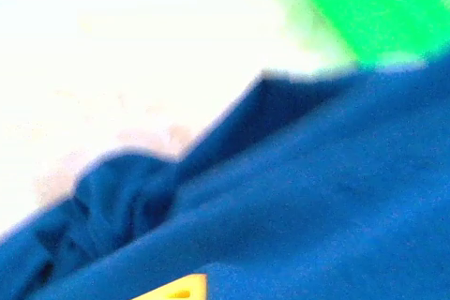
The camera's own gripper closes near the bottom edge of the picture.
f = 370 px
[request] Distance the end effector must still advance to draw level with the green basket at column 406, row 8?
[reply] The green basket is 28.1 cm ahead.
[request] how far should the hand go to the side and up or down to be in front of the green basket
[reply] You'd go 17.4 cm right and 5.2 cm up.
